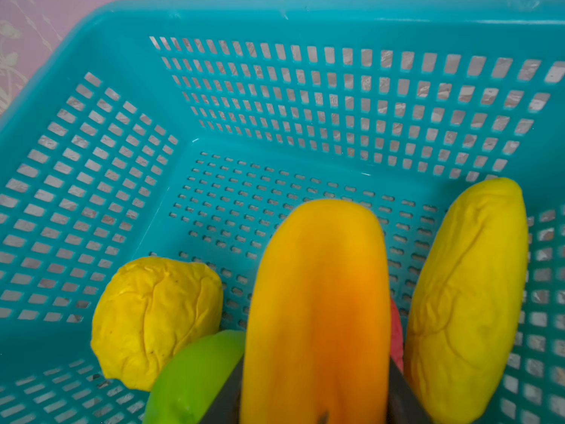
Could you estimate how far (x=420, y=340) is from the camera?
0.120 meters

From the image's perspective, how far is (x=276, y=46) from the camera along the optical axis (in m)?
0.156

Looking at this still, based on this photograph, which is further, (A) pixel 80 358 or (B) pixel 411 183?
(A) pixel 80 358

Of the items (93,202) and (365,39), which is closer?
(365,39)

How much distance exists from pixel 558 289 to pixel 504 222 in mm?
36

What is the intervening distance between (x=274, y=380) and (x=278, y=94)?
0.170 metres

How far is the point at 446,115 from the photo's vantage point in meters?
0.130

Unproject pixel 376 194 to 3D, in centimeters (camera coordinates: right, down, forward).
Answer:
(7.4, -1.3, 18.9)

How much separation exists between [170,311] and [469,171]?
196mm

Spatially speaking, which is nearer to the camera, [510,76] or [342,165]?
[510,76]

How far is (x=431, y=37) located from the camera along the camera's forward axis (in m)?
0.107

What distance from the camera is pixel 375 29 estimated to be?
0.381 ft

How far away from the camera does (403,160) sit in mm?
172

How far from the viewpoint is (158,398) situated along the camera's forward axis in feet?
0.421

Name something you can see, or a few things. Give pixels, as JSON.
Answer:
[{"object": "long yellow-orange fruit", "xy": [316, 303]}]

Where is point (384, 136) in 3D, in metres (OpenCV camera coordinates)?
(0.069, -0.048, 0.163)

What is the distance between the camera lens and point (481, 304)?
0.107 metres

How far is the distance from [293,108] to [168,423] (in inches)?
7.22
